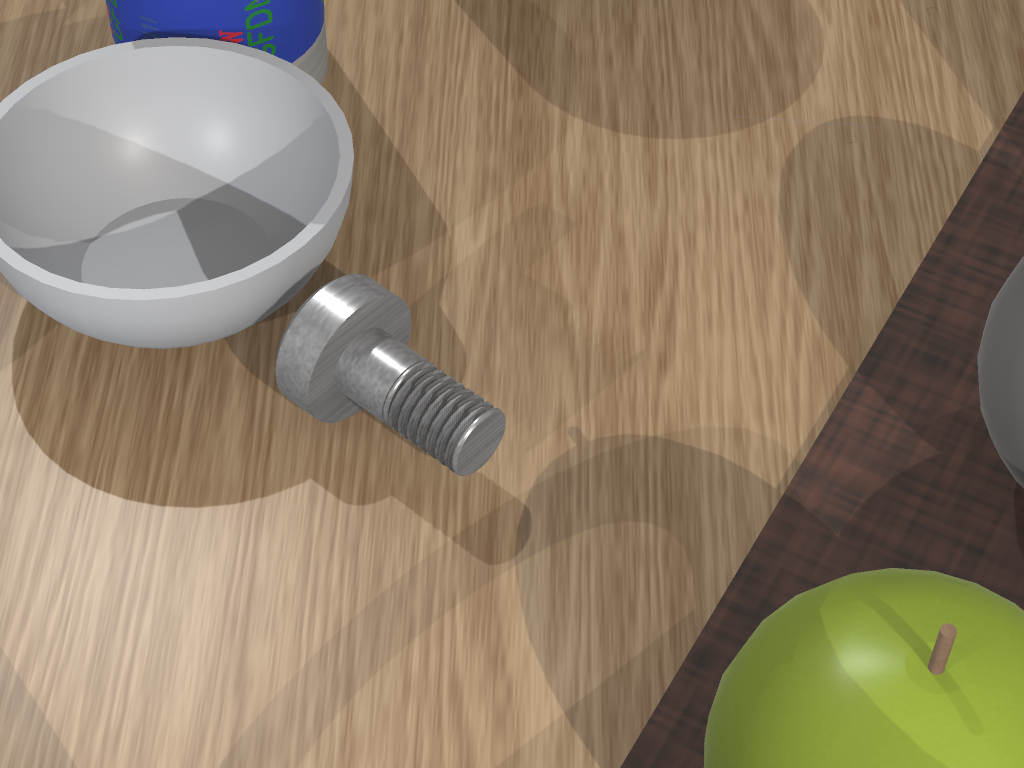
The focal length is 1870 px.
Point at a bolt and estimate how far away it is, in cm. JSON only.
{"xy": [381, 374], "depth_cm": 37.5}
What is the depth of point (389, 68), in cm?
47.2
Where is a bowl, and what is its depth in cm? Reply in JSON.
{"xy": [169, 189], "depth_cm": 43.4}
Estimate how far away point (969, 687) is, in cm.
28.3
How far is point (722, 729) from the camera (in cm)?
29.9
